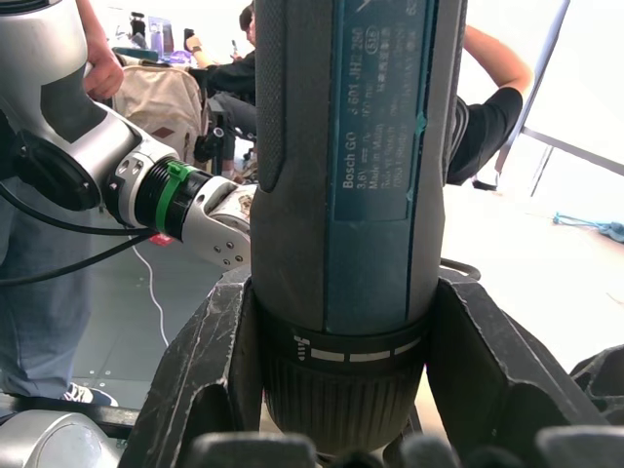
- distance camera to the spot at pixel [412, 384] (centimetres): 8.3
- deeper object, the spot at pixel [188, 236] vs the spot at pixel [291, 350]: spot at pixel [188, 236]
- the spot at pixel [516, 280] behind the spot at pixel [342, 186] (depth) (centimetres): 34.7
- the spot at pixel [377, 364] observed depth (centimetres): 7.2
- the spot at pixel [254, 260] camera range (centimetres): 7.5
- direct distance the spot at pixel [254, 260]–the spot at pixel [516, 280] (centimetres): 40.6
- est. distance the spot at pixel [188, 236] to the spot at pixel [377, 364] (centimetres): 22.3
